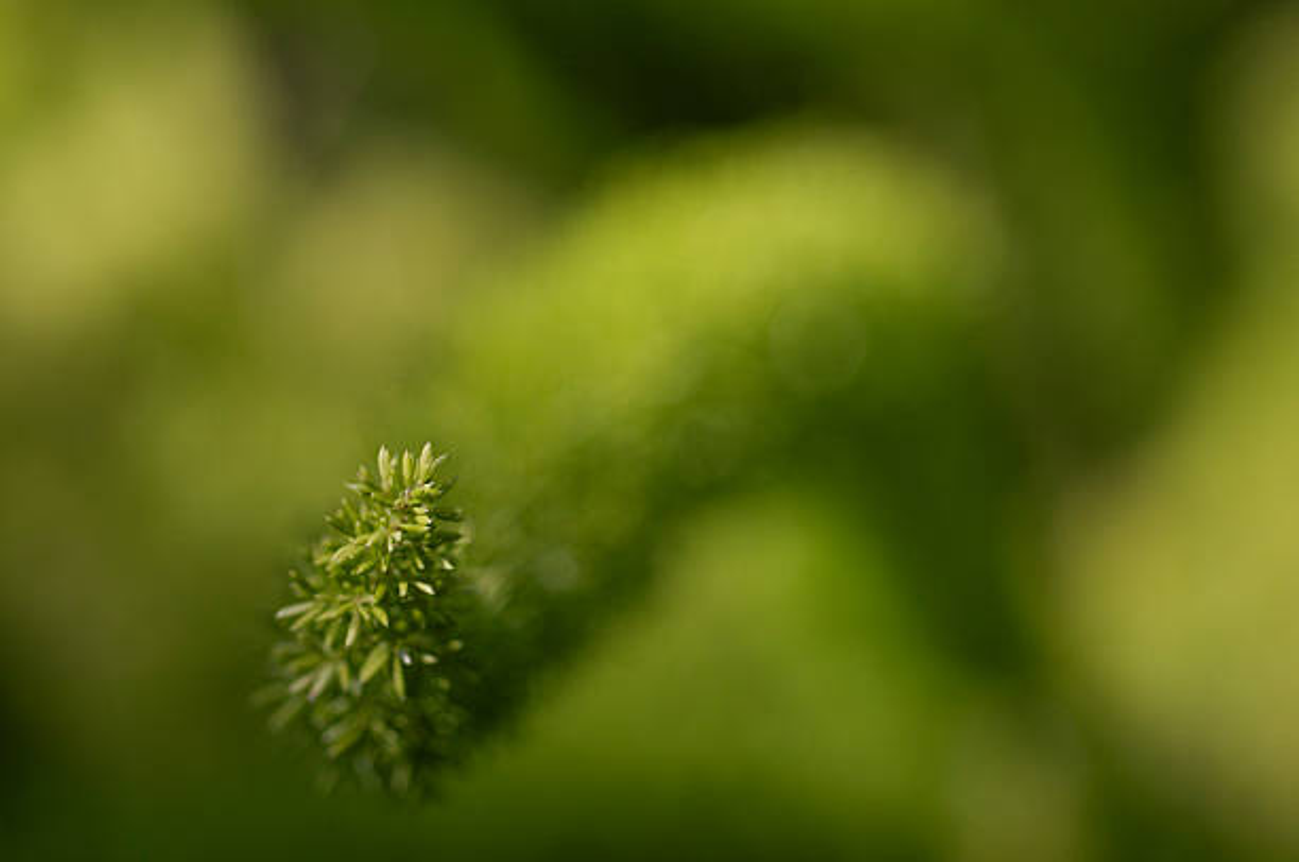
Q: Estimate depth: the young sprout.
A: About 25.2cm from the camera.
Q: What is the distance between the camera and the spot at (355, 587)?
A: About 24.6cm.
Q: How far back from the lens is the spot at (332, 574)?
A: Approximately 24.6cm.
